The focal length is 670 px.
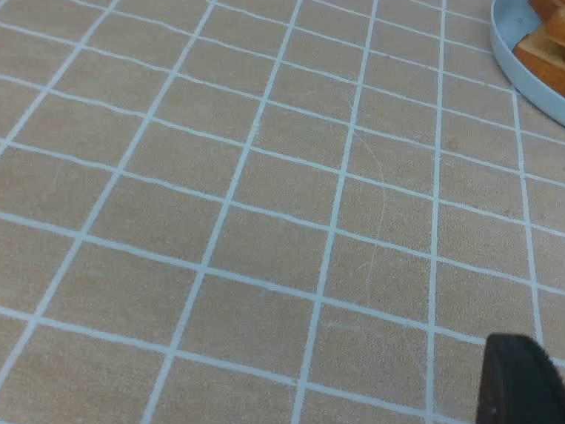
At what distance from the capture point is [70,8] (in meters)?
0.372

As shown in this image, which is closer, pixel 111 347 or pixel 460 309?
pixel 111 347

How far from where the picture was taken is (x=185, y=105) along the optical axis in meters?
0.336

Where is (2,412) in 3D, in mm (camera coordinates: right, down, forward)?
(-87, 62, 216)

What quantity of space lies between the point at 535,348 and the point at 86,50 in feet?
0.987

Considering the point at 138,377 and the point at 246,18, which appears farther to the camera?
the point at 246,18

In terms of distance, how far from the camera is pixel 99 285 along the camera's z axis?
10.03 inches

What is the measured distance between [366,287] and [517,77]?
0.201m

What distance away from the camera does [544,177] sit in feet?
1.168

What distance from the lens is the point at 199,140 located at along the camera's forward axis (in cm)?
32.1

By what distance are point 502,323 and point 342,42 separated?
20.6 centimetres

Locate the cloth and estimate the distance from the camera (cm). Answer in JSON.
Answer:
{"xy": [146, 238], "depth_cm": 27.4}

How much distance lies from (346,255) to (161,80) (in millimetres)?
136

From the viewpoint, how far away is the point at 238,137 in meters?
0.328

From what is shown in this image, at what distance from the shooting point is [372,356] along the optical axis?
255 mm

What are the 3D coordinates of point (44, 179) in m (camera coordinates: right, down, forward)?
(-0.098, -0.013, 0.285)

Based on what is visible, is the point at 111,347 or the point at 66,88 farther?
the point at 66,88

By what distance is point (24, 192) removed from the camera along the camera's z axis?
0.278 m
